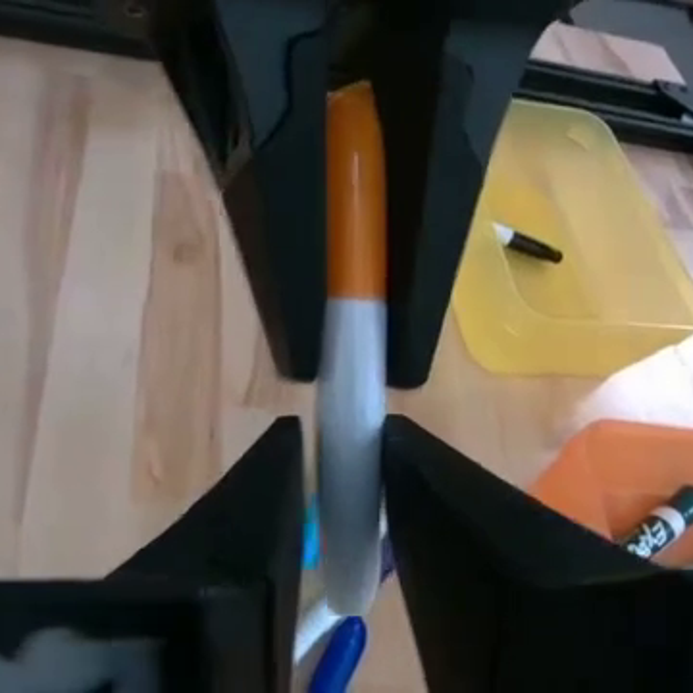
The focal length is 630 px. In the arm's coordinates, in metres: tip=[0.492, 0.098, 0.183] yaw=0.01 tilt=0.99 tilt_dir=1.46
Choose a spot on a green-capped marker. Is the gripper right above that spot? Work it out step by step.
Green-capped marker: pixel (688, 507)
Where the gripper would land: (351, 450)
Offset right in the picture ≈ 0.237 m
Offset up in the picture ≈ 0.074 m, ignoring height (the point only appears below the landing spot because of the viewpoint)
Picture right, in the arm's axes = (cos(yaw), sin(yaw)) = (cos(0.01), sin(0.01)) = (1.000, 0.010)
Picture up, in the arm's axes = (-sin(yaw), cos(yaw)) = (-0.010, 1.000)
Move = offset right × picture right + offset up × picture up = 0.237 × (1.000, 0.010) + 0.074 × (-0.010, 1.000) = (0.236, 0.076) m
Goal = tip + move = (0.492, 0.098) + (0.236, 0.076) = (0.728, 0.174) m
Length of the move = √(0.236² + 0.076²) = 0.248 m
Lined up (within 0.02 m)? 0.248 ≥ 0.02, so no
